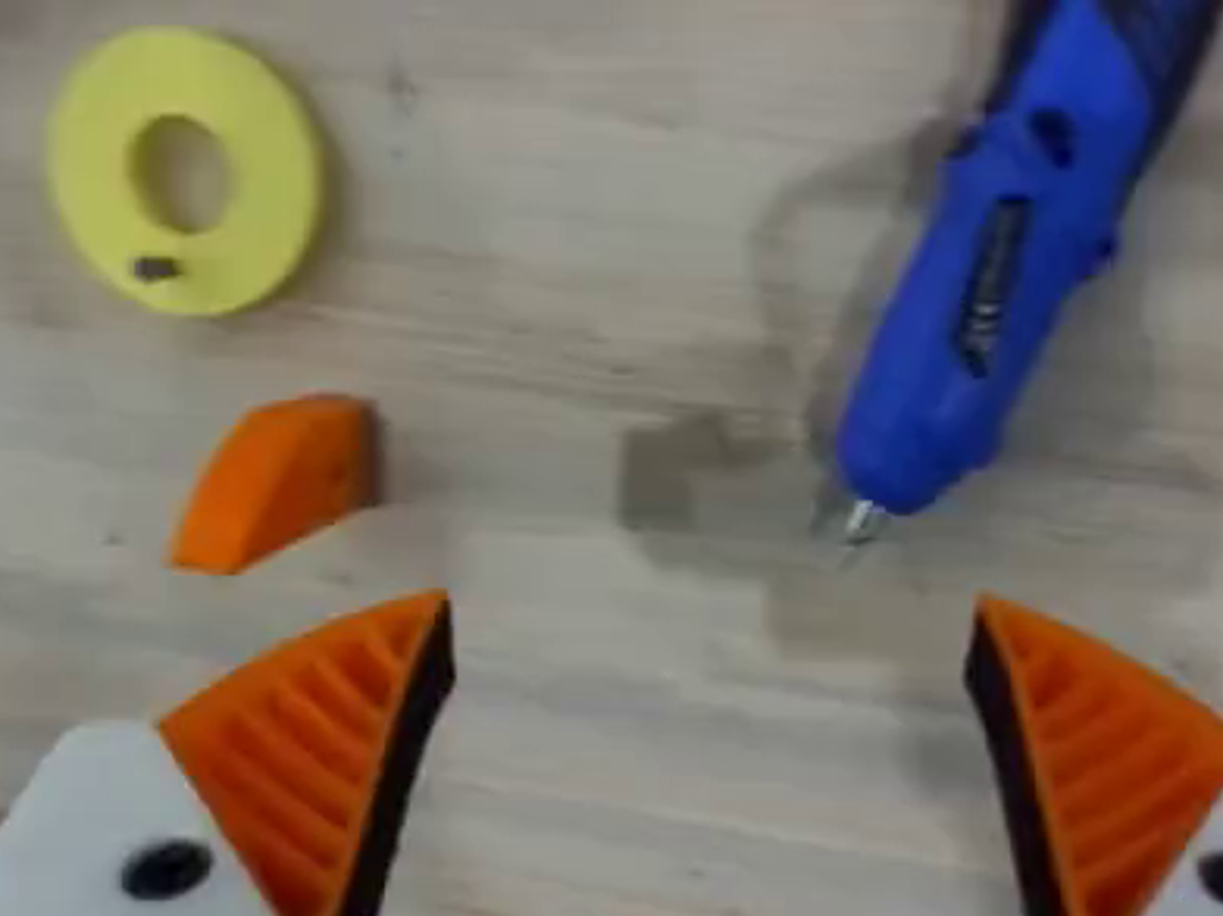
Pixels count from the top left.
The real width of the small orange block seen at (289, 479) is roughly 1.5 inches.
